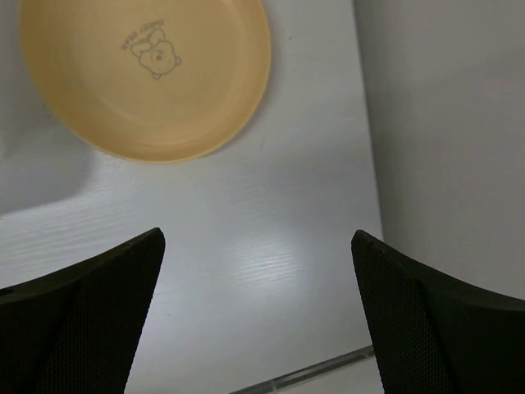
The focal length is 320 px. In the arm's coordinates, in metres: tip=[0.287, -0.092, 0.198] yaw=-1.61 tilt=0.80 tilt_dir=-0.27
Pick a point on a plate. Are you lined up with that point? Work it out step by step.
Plate: at (157, 81)
Where the gripper would land if lowered vertically: (224, 196)
Gap right in the picture ≈ -0.060 m
Gap up in the picture ≈ 0.109 m
Picture right, in the arm's axes = (cos(yaw), sin(yaw)) = (cos(-1.61), sin(-1.61)) = (-0.039, -0.999)
Picture up, in the arm's axes = (-sin(yaw), cos(yaw)) = (0.999, -0.039)
Move = gap right · picture right + gap up · picture up = -0.060 · (-0.039, -0.999) + 0.109 · (0.999, -0.039) = (0.111, 0.056) m
New position = tip + move = (0.287, -0.092) + (0.111, 0.056) = (0.398, -0.036) m
Distance to move = √(0.111² + 0.056²) = 0.124 m
Lined up (within 0.02 m)? 0.124 ≥ 0.02, so no
